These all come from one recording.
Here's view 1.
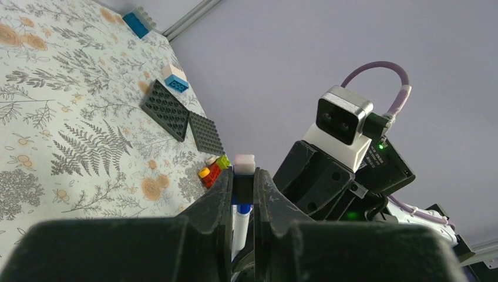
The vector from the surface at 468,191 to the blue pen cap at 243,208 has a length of 80 cm.
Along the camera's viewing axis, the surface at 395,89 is 70 cm out.
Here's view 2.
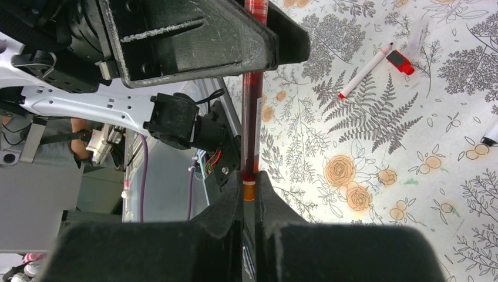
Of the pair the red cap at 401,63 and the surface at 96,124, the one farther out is the surface at 96,124.
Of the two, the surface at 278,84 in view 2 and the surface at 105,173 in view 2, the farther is the surface at 105,173 in view 2.
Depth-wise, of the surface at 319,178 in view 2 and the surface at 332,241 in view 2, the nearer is the surface at 332,241 in view 2.
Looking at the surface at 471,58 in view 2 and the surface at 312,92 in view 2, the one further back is the surface at 312,92 in view 2.
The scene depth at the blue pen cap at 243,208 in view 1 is 15 cm.
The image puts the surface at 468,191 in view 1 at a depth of 68 cm.
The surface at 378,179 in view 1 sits 27 cm from the camera.
